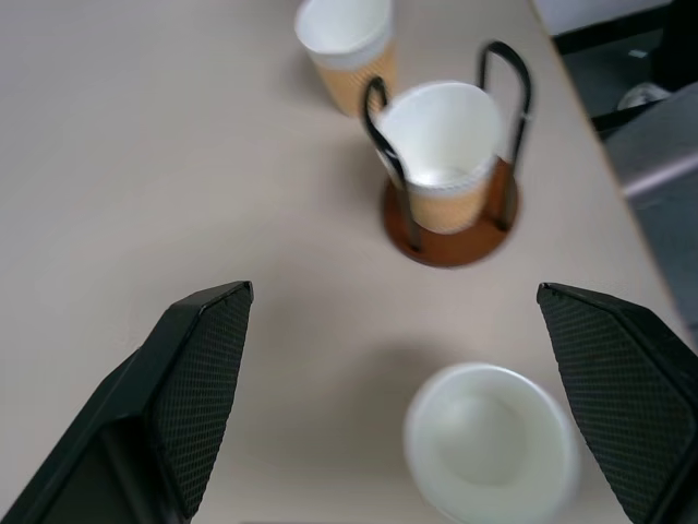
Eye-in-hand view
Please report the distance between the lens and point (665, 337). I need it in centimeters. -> 7.0 centimeters, roughly.
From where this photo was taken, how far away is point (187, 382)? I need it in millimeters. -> 68 millimeters from the camera.
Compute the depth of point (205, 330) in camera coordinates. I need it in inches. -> 3.0 inches from the camera.
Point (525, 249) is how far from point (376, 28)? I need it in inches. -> Best guess: 8.0 inches.
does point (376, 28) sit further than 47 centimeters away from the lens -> no
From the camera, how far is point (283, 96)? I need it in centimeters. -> Approximately 40.5 centimeters.
